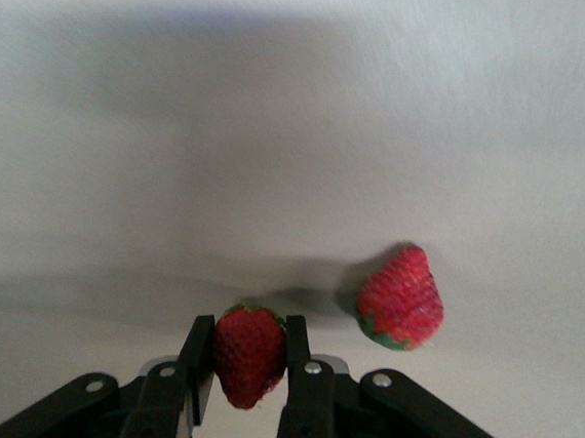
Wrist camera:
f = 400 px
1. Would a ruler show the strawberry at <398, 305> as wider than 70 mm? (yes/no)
No
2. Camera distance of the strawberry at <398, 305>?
~14.1 cm
